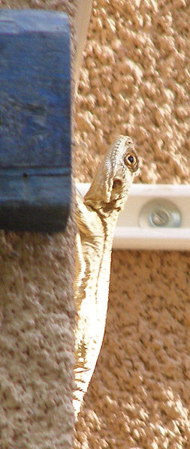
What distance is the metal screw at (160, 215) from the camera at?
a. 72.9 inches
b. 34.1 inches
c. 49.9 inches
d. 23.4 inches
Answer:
d.
